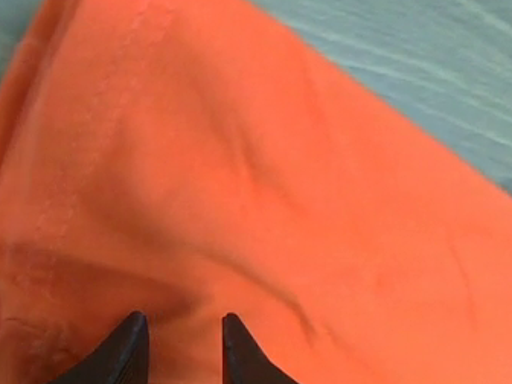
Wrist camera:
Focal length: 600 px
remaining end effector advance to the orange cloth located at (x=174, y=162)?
The orange cloth is 32 mm ahead.
